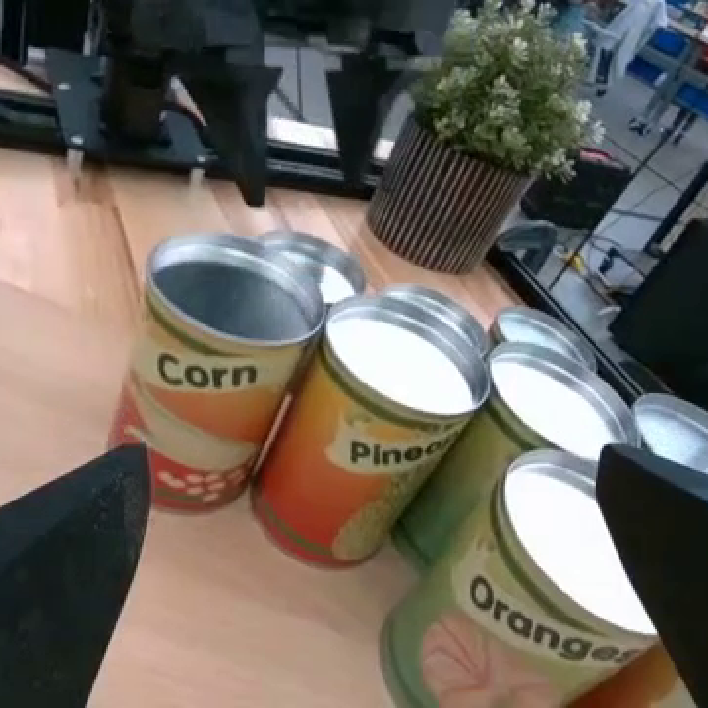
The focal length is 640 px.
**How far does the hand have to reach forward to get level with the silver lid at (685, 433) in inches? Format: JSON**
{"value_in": 6.1}

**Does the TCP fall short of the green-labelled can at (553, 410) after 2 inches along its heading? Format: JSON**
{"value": true}

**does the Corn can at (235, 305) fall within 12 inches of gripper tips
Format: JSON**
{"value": true}

